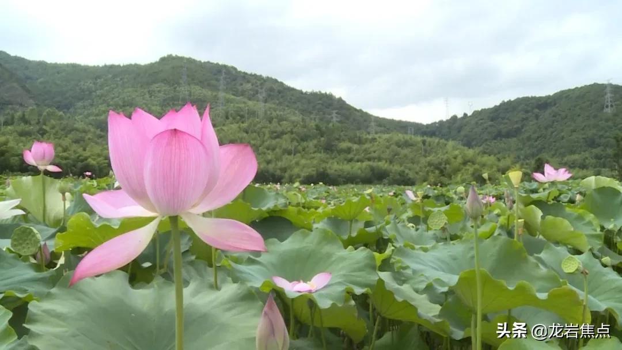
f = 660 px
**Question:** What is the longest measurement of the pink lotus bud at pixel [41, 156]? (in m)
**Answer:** 0.18 m.

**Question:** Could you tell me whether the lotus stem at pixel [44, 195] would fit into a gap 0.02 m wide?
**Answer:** Yes.

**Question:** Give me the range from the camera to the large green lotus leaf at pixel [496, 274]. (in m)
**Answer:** 1.96 m.

